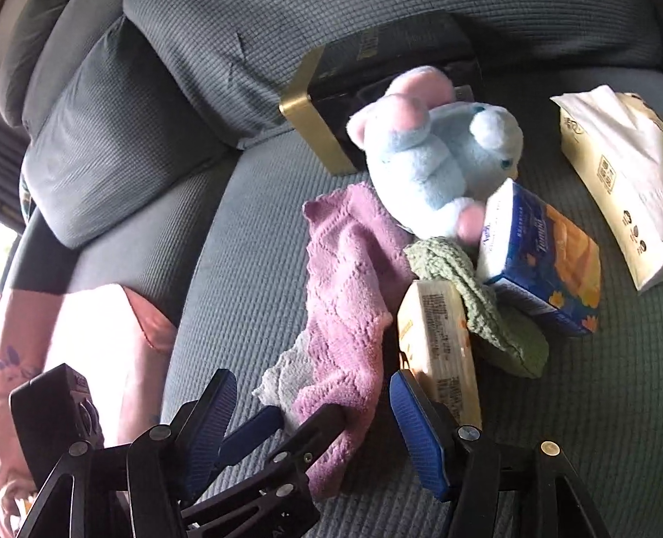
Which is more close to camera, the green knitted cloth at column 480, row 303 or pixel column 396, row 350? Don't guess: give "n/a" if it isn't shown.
The green knitted cloth at column 480, row 303.
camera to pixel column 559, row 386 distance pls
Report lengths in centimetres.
~11.9 cm.
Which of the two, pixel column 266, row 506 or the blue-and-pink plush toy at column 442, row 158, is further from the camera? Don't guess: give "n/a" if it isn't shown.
The blue-and-pink plush toy at column 442, row 158.
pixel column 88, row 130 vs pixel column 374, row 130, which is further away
Pixel column 88, row 130.
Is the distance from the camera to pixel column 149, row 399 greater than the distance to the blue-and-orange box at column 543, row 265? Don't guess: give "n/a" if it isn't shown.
Yes.
